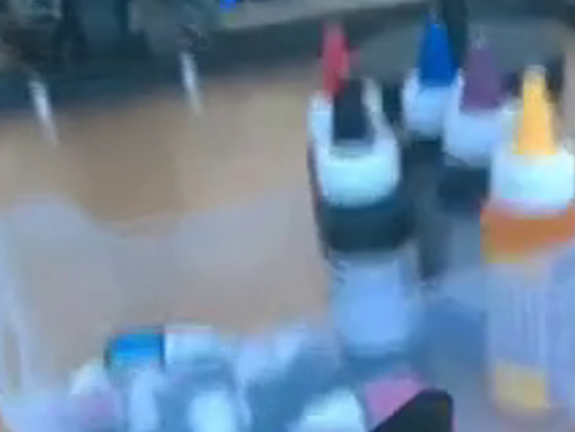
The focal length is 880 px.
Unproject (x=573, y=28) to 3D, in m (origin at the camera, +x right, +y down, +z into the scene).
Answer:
(0.240, -0.159, 0.722)

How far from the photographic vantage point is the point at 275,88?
2.228ft

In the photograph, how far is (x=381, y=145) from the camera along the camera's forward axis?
29.2 centimetres

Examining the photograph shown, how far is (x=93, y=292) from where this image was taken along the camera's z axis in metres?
0.363

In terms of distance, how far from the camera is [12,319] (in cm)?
32.1

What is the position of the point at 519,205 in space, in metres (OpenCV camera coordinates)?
(0.073, -0.004, 0.268)

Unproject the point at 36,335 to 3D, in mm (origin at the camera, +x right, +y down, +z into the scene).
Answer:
(-88, 44, 340)

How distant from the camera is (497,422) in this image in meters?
0.285

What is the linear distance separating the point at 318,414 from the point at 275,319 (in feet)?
0.314

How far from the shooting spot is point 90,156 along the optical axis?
603mm

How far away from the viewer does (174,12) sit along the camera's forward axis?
73.2 cm

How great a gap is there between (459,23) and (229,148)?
0.591ft

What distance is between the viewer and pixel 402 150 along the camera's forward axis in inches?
13.41

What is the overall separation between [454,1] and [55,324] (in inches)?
14.47

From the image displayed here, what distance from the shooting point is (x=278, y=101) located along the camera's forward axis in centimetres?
65.3

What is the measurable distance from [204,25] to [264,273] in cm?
40.9
